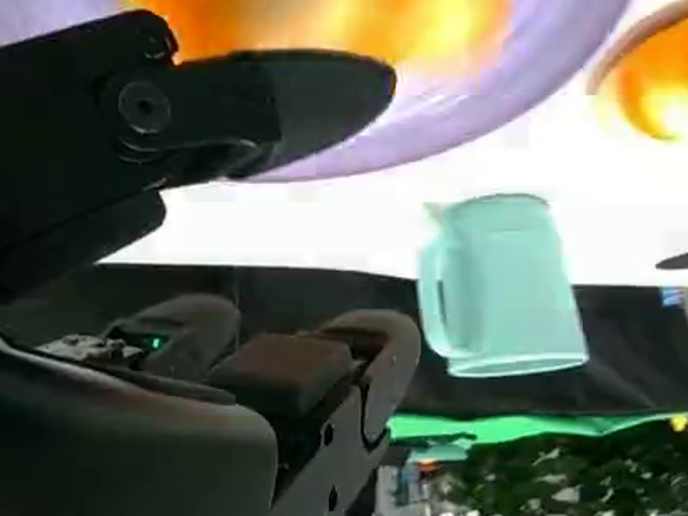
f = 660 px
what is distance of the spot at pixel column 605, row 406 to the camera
894 millimetres
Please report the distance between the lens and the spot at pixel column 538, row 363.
380 millimetres
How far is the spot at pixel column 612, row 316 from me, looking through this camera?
920 millimetres
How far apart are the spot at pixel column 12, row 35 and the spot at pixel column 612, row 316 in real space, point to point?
877 millimetres
